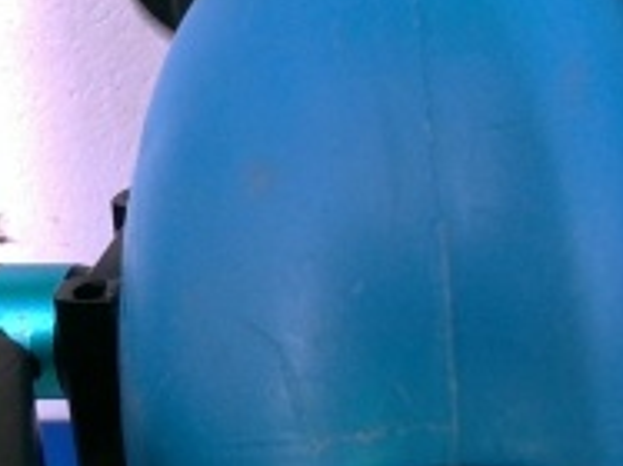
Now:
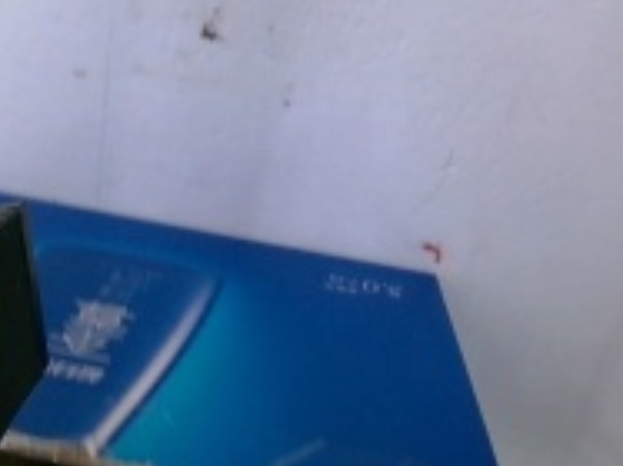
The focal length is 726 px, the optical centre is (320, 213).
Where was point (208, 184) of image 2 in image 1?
hidden
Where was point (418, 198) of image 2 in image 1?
hidden
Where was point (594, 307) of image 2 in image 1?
hidden
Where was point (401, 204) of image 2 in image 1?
hidden
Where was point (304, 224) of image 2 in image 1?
hidden
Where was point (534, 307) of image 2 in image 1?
hidden
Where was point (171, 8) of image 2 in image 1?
out of view
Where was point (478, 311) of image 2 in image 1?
hidden
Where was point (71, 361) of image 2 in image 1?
out of view
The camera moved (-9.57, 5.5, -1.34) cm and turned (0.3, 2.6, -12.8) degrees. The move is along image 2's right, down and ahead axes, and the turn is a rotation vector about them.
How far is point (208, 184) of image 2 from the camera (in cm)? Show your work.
In image 1: hidden, so can't triangulate
Estimated depth ≈ 31.6 cm
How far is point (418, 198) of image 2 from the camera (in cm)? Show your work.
In image 1: hidden, so can't triangulate
Estimated depth ≈ 31.8 cm
